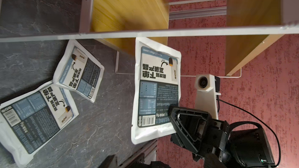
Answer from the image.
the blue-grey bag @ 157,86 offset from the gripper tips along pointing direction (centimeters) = 11.6
